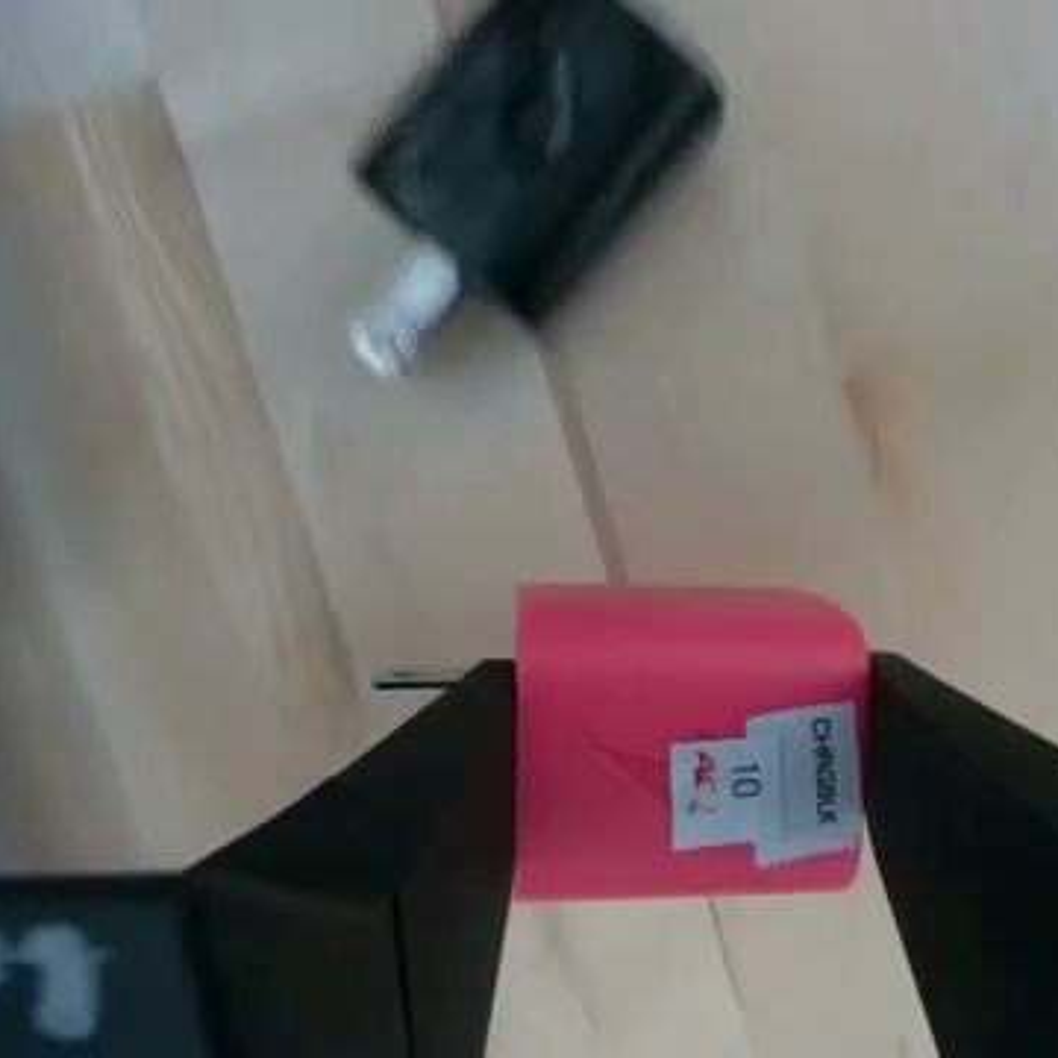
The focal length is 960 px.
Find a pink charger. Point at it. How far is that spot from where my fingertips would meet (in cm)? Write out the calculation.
Where the fingertips would meet: at (700, 704), depth ≈ 11.0 cm
Pink charger: at (695, 686), depth ≈ 10.0 cm
Ahead = object depth − fingertip depth = 10.0 − 11.0 = -1.0 cm
Right of the fingertips ≈ -0.1 cm
Down from the fingertips ≈ -0.3 cm
Distance = √(ahead² + right² + down²) = √((-1.0)² + (-0.1)² + (-0.3)²) = 1.0 cm
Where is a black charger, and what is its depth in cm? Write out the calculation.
Location: (562, 107)
Edges: (406, 101), (590, 266)
Apparent size = √((590 − 406)² + (266 − 101)²) = 247 px
Physical size ≈ 3.0 cm
Distance from the camera = focal length × physical size ÷ apparent size = 960 × 3.0 ÷ 247 = 11.7 cm
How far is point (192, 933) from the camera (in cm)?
3.6
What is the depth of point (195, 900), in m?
0.037
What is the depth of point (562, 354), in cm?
14.9
